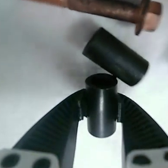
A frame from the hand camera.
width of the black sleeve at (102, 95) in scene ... 0.021 meters.
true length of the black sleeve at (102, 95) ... 0.038 meters.
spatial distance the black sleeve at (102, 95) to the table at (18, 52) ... 0.056 meters.
